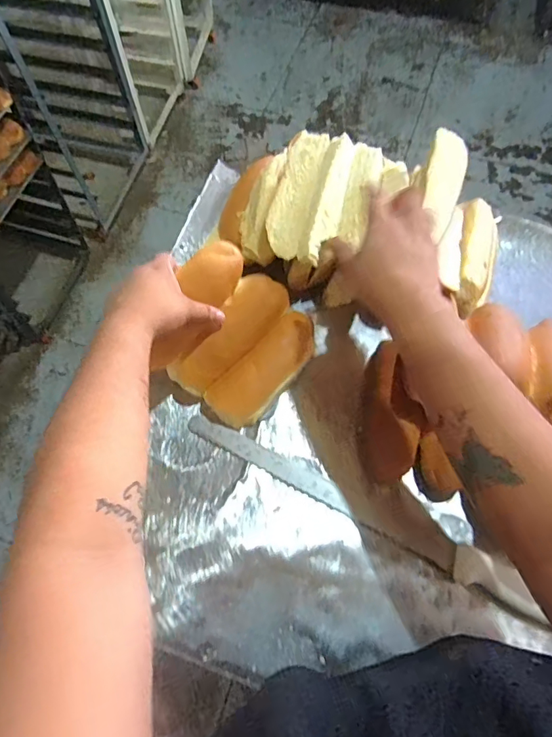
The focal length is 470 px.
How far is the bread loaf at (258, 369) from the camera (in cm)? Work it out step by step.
Edges: (216, 418), (313, 323)
Actual size ~ 15.1 cm
Size in the image = sqrt((313 - 216)**2 + (418 - 323)**2) = 136 px
Distance from the camera = focal length * actual size / size in the image = 470 * 15.1 / 136 = 52.2 cm
